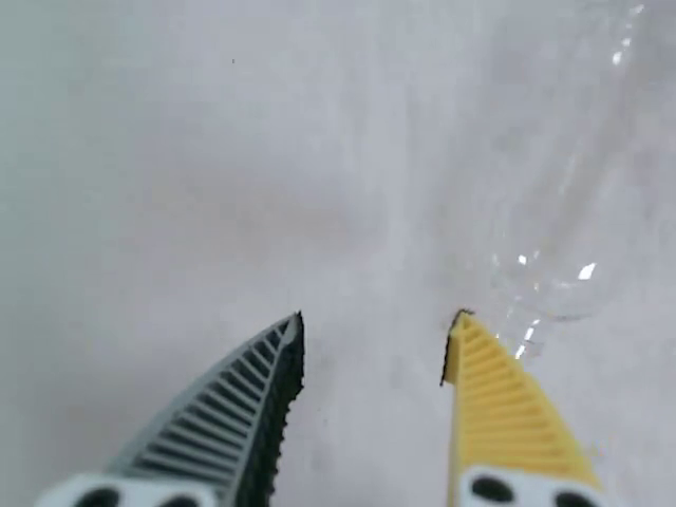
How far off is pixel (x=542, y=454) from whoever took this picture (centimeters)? 8.4 centimeters
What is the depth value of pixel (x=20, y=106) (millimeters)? 189 millimeters
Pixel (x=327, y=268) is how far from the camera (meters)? 0.178 meters
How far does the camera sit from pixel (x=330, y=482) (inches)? 7.4 inches
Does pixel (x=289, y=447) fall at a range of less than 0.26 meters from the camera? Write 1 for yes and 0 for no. 1
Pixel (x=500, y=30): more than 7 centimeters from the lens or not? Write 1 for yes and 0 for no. 1
